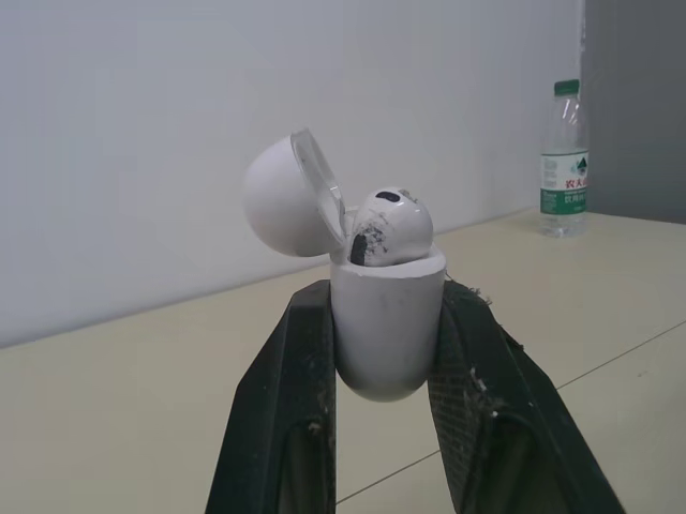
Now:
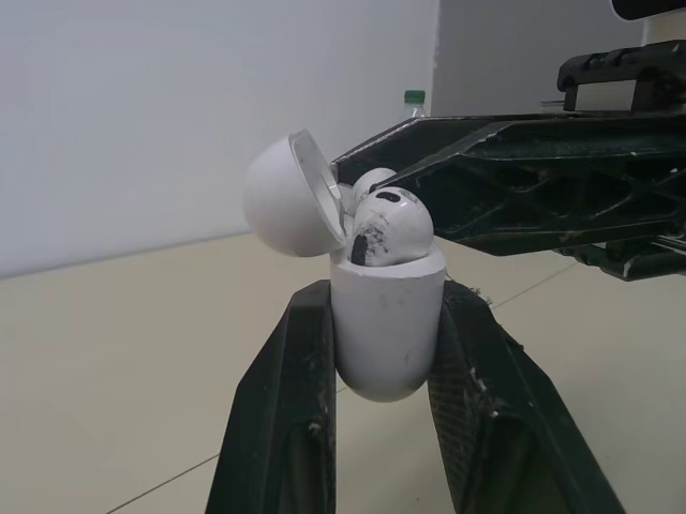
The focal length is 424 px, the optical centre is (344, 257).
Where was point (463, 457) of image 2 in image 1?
on the gripper
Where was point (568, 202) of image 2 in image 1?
moved
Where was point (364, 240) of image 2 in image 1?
moved
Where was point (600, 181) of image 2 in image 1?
moved
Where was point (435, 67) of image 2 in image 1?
[584, 52]
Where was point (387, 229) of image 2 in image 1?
moved
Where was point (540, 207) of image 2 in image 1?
moved
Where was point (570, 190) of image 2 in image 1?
moved
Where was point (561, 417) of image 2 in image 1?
on the gripper
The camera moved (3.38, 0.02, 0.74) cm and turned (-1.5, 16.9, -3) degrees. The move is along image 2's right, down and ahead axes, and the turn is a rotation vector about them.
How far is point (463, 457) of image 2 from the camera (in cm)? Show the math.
Same point in image 1: it moves with the camera, so can't triangulate
Estimated depth ≈ 6.5 cm
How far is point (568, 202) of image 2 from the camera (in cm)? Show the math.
Same point in image 1: it moved, so can't triangulate
Estimated depth ≈ 8.1 cm
